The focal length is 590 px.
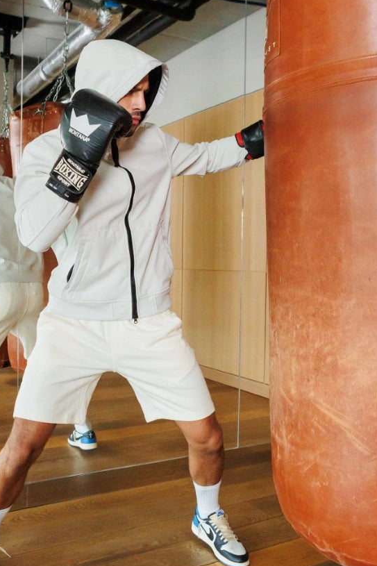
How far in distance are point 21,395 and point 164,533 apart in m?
0.78

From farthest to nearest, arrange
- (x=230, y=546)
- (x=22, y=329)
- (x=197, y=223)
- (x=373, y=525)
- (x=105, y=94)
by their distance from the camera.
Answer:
(x=197, y=223) > (x=22, y=329) > (x=230, y=546) > (x=105, y=94) > (x=373, y=525)

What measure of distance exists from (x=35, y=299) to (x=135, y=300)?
2.52 feet

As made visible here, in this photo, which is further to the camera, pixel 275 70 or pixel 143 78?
pixel 143 78

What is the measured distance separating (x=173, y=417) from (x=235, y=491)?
88 cm

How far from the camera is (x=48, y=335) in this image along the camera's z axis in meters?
1.71

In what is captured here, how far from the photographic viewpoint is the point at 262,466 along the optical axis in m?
2.80

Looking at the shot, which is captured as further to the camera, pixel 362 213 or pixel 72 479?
pixel 72 479

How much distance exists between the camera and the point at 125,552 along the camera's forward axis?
192 centimetres

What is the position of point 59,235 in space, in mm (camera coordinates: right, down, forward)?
(-367, -134, 1667)

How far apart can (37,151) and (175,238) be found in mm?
1375

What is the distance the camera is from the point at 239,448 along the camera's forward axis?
3087 mm

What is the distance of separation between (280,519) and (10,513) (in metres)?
1.01

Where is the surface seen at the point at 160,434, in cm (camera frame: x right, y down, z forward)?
(-14, 76, 298)

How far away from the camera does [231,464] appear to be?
9.21 ft

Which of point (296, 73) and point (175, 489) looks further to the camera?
point (175, 489)

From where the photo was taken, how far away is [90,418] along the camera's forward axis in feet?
9.05

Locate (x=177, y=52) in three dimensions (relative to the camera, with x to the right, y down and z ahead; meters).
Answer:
(-0.05, -1.09, 2.79)

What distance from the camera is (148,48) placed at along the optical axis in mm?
2729

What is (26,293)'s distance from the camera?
2330 mm

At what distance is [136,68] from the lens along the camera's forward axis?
5.22 ft

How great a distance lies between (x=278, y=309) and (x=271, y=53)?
1.51 feet

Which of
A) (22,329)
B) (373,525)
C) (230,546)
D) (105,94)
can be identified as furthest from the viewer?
(22,329)
